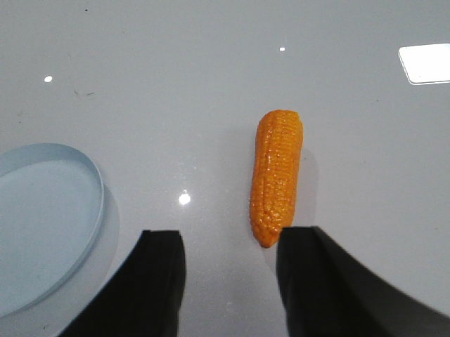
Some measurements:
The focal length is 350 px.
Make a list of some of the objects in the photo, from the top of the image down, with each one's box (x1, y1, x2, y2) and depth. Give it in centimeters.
1. orange corn cob: [250, 110, 303, 248]; 31.1 cm
2. light blue plate: [0, 143, 104, 317]; 36.4 cm

